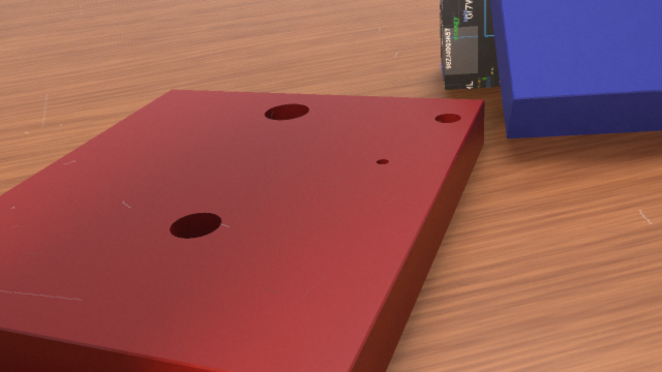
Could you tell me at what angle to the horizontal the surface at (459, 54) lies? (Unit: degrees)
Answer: 90
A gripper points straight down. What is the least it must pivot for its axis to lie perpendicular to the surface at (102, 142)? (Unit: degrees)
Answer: 0
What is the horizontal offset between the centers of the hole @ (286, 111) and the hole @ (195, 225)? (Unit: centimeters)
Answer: 9.8
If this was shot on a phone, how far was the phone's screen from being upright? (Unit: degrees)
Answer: 26
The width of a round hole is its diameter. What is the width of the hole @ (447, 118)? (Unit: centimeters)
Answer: 1.0
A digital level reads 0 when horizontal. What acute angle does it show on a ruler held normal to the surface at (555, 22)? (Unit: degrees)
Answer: 55
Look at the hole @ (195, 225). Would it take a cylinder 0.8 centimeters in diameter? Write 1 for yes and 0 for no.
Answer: 1
